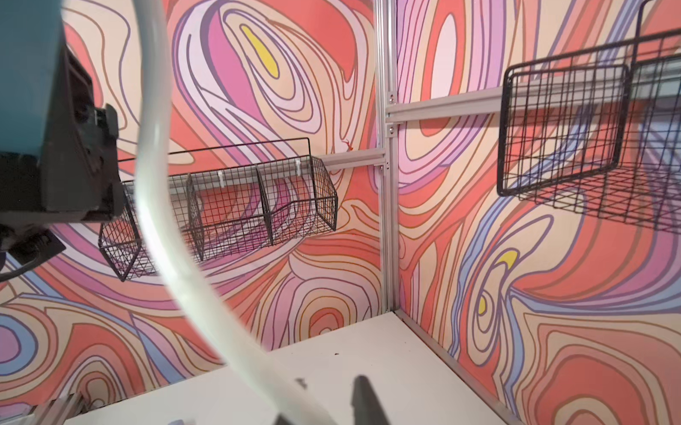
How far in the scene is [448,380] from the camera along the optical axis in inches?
20.68

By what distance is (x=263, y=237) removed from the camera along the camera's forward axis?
0.625 m

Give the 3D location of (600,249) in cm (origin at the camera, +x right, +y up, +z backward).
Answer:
(31.1, -4.2, -35.7)

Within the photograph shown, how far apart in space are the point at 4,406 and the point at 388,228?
84.8cm

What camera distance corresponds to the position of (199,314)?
0.058 m

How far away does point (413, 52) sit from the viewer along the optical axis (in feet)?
1.940

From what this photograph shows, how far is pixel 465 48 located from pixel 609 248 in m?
0.336

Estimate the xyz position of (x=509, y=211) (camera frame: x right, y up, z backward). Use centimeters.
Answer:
(26.2, 0.0, -46.1)

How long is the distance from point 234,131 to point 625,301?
2.084ft

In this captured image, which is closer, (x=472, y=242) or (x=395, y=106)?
(x=472, y=242)

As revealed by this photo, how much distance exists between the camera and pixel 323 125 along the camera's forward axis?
0.636 m

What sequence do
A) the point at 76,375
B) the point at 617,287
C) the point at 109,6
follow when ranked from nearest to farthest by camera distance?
the point at 617,287 < the point at 109,6 < the point at 76,375

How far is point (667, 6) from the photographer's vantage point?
0.292 m

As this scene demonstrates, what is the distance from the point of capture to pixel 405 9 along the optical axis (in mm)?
592

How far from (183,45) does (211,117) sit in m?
0.117

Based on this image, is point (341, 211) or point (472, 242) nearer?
point (472, 242)

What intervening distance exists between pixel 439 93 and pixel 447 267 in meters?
0.313

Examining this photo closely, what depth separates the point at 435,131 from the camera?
57.0cm

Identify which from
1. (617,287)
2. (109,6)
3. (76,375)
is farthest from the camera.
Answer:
(76,375)

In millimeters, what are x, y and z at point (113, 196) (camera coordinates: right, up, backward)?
(-132, 9, -162)

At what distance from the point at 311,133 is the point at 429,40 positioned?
27.4 cm

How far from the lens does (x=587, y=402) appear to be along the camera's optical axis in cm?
38.0

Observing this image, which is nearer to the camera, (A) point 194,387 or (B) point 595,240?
(B) point 595,240
